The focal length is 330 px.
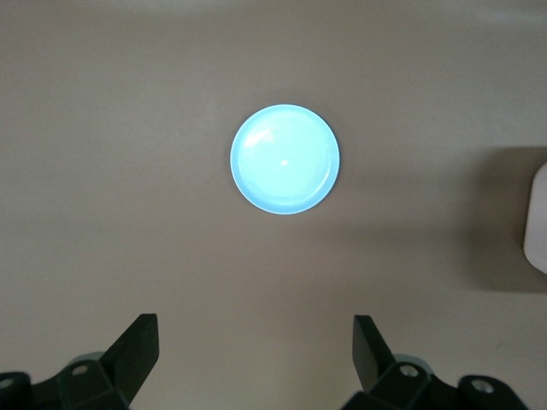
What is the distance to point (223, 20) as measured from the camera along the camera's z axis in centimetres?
55.1

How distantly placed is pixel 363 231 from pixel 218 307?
0.312 metres

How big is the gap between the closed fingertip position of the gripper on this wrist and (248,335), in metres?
0.518

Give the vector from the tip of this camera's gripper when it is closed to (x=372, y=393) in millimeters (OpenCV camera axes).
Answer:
(37, -12, -74)

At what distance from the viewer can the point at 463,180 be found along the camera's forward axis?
56.7 centimetres

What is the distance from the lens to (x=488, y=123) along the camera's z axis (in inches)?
21.58

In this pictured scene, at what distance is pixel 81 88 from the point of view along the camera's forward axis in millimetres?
587

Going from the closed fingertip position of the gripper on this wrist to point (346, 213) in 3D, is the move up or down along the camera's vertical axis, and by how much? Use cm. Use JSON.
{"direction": "up", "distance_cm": 5.3}

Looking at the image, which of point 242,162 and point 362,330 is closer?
point 362,330

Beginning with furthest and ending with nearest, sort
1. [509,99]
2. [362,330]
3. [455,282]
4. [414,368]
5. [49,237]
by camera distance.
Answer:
[49,237] > [455,282] > [509,99] > [362,330] > [414,368]

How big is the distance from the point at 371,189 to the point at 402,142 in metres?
0.095

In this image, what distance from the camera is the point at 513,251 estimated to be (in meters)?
0.582

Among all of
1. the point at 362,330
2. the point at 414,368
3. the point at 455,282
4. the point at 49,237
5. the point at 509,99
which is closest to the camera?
the point at 414,368

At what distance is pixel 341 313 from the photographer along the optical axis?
625mm

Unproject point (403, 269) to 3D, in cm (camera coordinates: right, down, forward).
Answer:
(23.2, 11.1, 60.2)

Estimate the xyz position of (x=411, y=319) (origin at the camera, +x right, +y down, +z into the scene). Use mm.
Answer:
(253, 209, 617)

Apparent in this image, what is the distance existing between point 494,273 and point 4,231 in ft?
3.053

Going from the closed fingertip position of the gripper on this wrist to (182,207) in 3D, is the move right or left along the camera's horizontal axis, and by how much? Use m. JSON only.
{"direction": "left", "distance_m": 0.163}

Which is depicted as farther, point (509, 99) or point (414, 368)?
point (509, 99)

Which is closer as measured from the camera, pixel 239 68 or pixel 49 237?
pixel 239 68

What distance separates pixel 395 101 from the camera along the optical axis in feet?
1.814

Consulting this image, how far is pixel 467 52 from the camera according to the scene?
1.746 feet

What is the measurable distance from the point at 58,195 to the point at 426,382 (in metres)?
0.701

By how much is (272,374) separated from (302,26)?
644mm

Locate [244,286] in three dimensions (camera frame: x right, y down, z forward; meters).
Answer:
(-0.059, 0.148, 0.629)

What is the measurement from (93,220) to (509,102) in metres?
0.764

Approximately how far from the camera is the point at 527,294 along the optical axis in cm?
59.3
